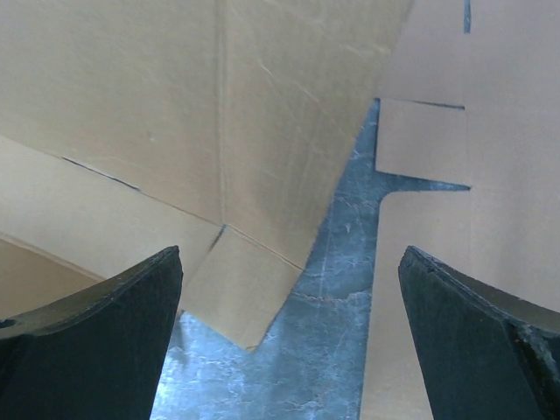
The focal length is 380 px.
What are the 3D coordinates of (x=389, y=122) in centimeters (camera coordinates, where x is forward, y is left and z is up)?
(25.2, -7.4, 5.9)

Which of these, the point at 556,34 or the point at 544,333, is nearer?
the point at 544,333

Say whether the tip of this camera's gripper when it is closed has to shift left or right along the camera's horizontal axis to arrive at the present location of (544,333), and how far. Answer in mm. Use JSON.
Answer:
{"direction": "right", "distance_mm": 42}

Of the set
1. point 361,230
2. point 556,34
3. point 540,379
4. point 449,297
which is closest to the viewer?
point 540,379

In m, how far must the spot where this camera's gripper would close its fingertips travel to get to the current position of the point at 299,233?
0.07

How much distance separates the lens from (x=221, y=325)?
229 mm

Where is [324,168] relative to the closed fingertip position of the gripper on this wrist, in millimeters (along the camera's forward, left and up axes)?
(13, -15, 35)

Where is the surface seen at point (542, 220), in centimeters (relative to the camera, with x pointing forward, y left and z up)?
(22.0, -15.8, -0.7)

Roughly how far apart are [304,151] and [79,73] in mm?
117

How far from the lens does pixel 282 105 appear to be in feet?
0.47

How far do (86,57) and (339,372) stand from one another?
8.12 inches

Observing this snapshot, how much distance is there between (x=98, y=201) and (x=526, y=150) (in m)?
0.28

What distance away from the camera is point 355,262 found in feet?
0.76

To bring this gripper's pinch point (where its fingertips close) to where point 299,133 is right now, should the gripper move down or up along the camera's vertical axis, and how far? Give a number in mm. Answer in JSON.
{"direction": "up", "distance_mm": 48}

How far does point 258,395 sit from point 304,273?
2.91 inches

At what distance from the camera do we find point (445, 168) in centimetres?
23.7

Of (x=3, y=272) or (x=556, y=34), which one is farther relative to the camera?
(x=556, y=34)

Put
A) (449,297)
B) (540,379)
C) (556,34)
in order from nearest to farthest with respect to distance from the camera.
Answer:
(540,379) → (449,297) → (556,34)

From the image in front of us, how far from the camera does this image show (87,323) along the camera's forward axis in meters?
0.08

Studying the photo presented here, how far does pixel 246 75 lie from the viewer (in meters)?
0.14

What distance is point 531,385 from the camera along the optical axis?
65 mm

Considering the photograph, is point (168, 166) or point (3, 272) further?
point (3, 272)

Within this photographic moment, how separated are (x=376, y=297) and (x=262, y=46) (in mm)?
154

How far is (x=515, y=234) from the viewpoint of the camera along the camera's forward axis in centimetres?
21.9

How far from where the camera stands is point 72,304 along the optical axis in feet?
0.29

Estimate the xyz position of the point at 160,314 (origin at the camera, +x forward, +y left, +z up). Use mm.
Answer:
(125, 39, -34)

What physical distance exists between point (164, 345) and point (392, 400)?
0.14 m
